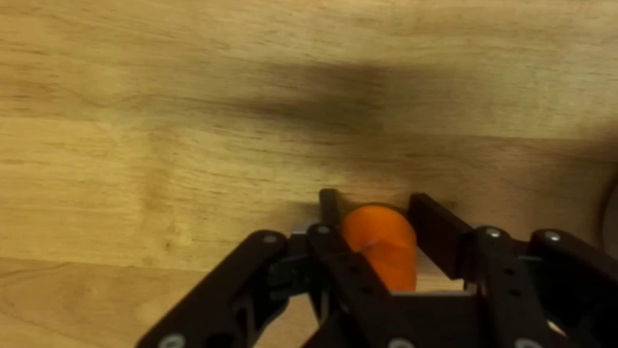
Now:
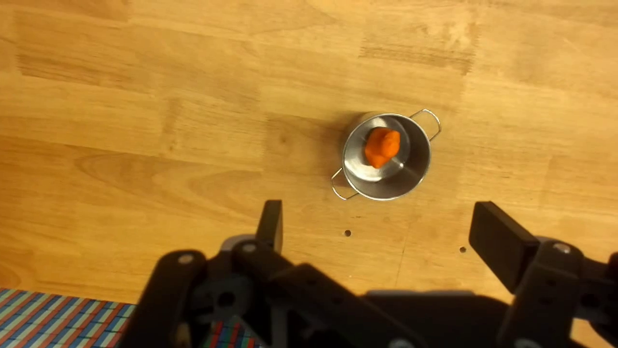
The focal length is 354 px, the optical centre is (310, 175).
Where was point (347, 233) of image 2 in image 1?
out of view
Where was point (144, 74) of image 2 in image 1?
[79, 72]
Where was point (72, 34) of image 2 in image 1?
out of view
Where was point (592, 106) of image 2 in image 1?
out of view
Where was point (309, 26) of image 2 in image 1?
out of view
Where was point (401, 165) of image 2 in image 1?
out of view
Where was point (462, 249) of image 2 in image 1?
out of view
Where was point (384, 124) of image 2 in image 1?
out of view
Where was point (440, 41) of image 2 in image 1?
out of view
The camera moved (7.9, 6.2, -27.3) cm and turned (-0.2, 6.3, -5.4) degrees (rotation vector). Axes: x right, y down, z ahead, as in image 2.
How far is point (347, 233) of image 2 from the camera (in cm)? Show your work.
Same point in image 1: out of view, so can't triangulate
Depth by eye: about 47.7 cm
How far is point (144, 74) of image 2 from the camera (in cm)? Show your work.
Same point in image 1: (79, 72)
Lens distortion: small
Corrected for the turn = (79, 72) rotated by (0.2, -6.3, 5.4) degrees = (31, 37)
Parallax in x = 31 - 144 = -113 px
Pixels from centre = 31 - 310 = -279 px
Depth = (focal length * move right - pixels from centre * move ahead) / parallax = (354 * 7.9 - (-279) * (-27.3)) / (-113) = (2796.6 - 7616.7) / (-113) = -4820.1 / (-113) = 42.7 cm
